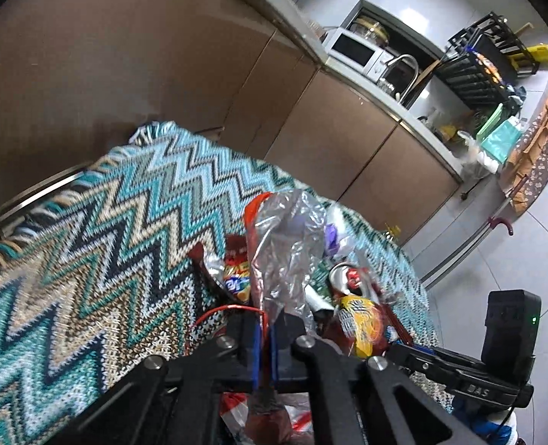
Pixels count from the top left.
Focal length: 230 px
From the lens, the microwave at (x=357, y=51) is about 117.8 cm away.
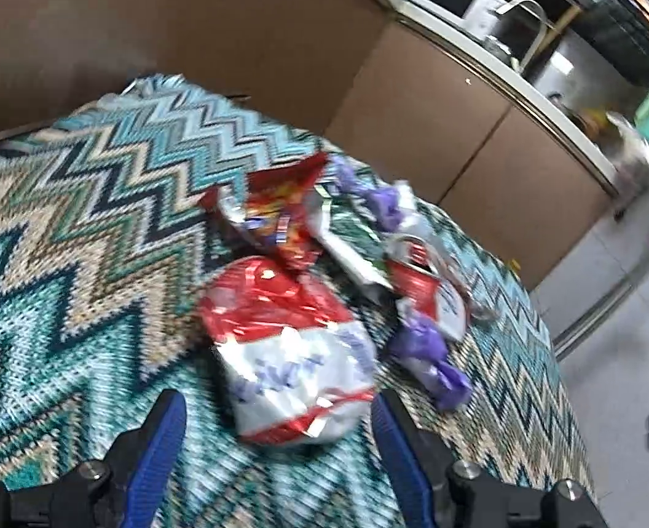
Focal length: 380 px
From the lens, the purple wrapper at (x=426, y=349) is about 22.8 cm away.
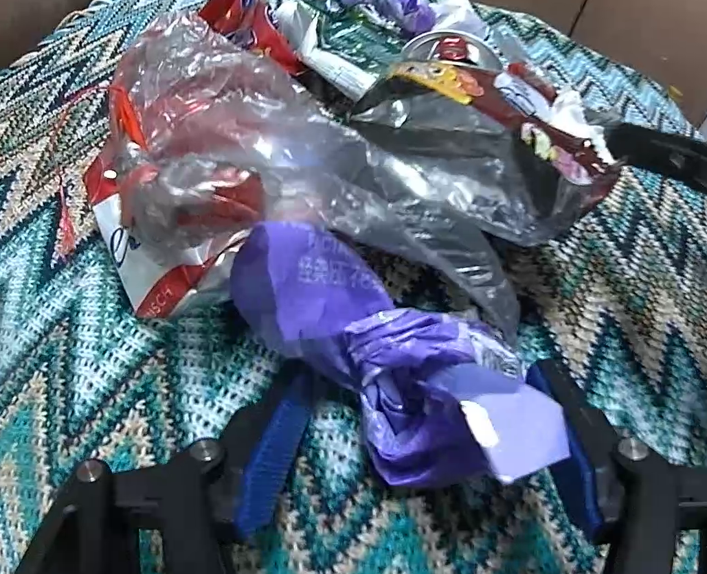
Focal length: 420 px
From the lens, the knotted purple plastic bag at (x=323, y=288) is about 10.3 cm away.
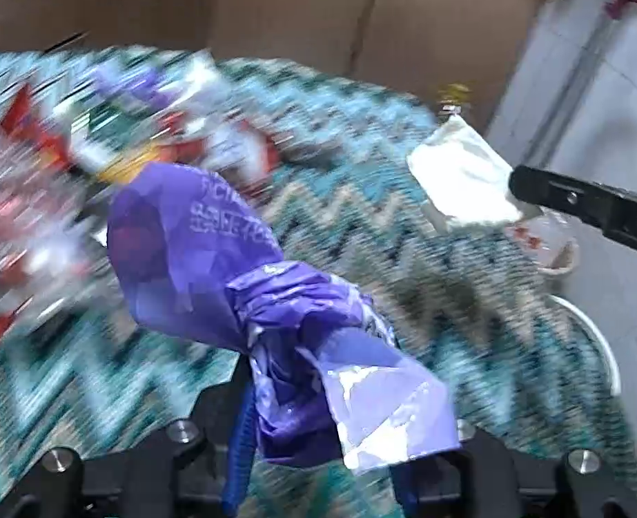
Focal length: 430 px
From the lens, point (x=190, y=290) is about 9.4 cm away.
